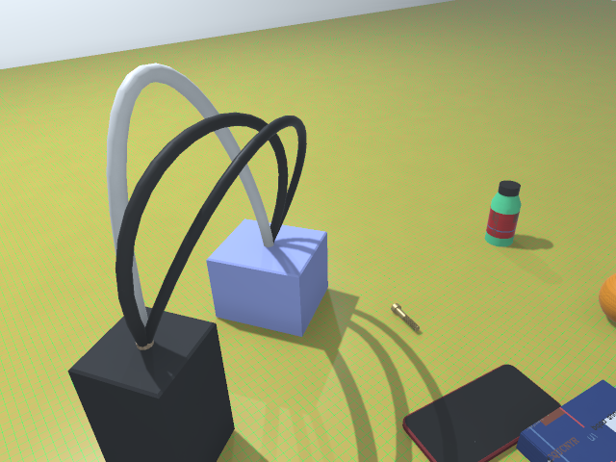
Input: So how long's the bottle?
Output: 10.3 cm
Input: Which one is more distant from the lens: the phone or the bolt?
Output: the bolt
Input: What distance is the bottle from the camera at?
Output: 72.1 cm
